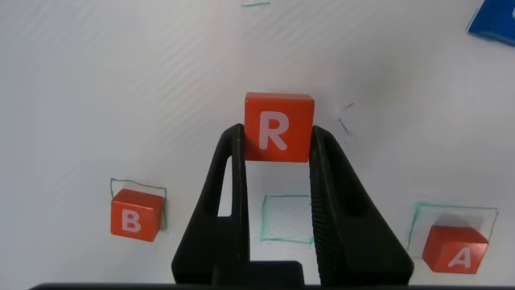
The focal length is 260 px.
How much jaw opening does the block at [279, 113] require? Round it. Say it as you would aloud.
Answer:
Three centimetres
